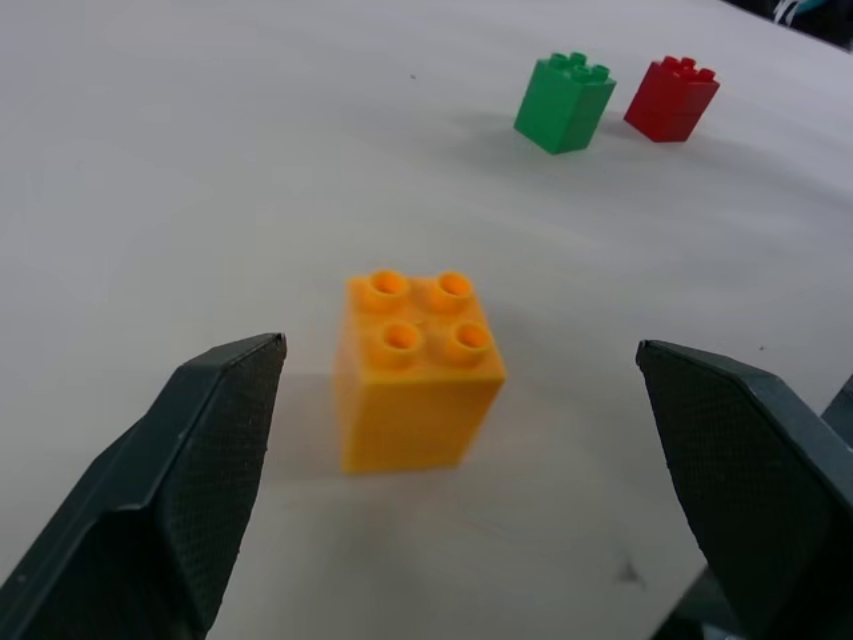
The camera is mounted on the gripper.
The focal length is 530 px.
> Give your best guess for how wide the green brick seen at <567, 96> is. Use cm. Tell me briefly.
Maybe 4.0 cm.
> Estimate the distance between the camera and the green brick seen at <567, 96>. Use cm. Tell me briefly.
The depth is 26.0 cm.
